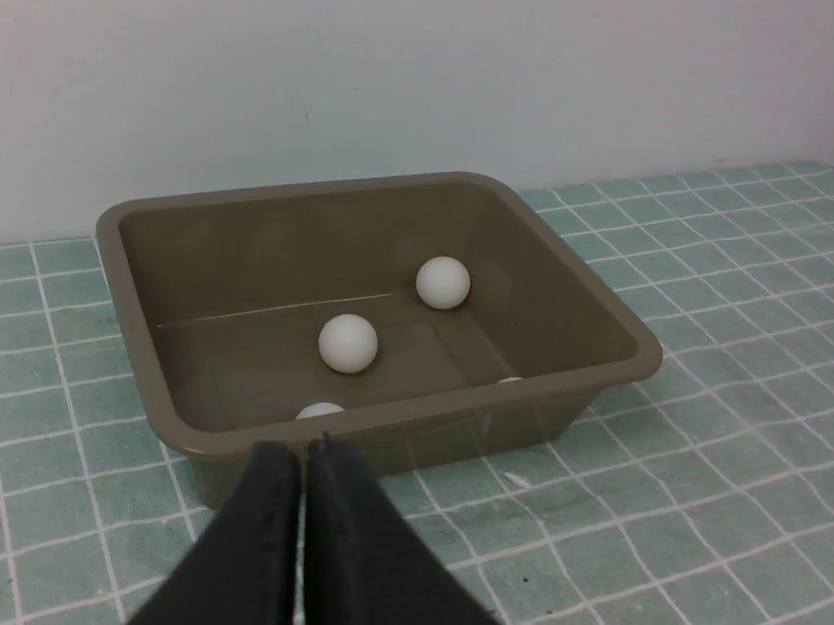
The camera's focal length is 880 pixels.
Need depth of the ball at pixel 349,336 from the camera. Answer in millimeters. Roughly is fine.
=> ~567 millimetres.
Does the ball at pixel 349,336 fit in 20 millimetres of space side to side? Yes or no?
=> No.
